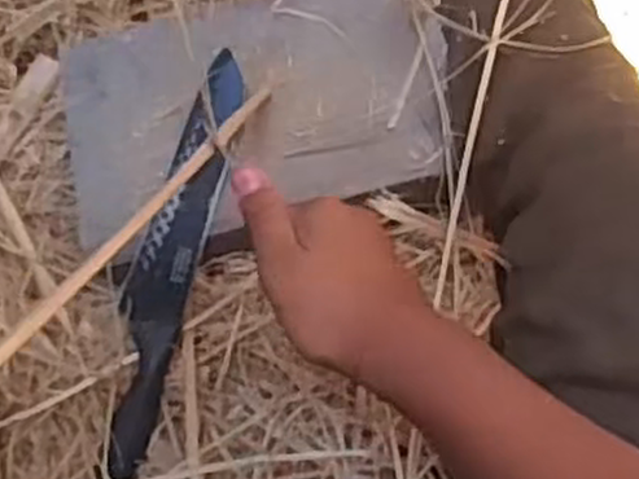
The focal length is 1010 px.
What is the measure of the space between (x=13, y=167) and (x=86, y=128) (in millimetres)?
111

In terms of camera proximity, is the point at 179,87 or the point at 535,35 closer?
the point at 535,35

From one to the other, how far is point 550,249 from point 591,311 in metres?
0.042

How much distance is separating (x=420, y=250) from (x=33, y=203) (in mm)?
304

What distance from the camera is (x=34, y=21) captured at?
2.695 feet

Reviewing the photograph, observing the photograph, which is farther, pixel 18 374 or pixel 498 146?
pixel 18 374

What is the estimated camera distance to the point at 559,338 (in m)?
0.482

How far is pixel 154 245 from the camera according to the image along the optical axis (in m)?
0.691

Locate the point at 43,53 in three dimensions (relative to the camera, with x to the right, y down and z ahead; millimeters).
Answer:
(-227, -154, 844)

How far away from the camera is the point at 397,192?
686mm

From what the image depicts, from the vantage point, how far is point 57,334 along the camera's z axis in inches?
28.98

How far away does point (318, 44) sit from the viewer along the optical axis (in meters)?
0.718

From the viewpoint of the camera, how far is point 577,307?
48.3 cm

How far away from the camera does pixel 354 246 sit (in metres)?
0.514

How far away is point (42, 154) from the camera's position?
2.657ft

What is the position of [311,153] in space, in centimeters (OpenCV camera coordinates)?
(-0.5, -6.0, 69.6)

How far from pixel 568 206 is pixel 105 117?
36.1 cm

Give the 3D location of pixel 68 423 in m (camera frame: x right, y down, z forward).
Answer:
(-0.164, 0.120, 0.694)

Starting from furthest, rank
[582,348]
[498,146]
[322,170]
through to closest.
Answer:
[322,170] > [498,146] > [582,348]

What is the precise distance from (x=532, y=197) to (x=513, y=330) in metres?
0.072

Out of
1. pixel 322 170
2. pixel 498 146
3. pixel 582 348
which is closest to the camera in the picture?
pixel 582 348

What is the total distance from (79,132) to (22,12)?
6.09 inches
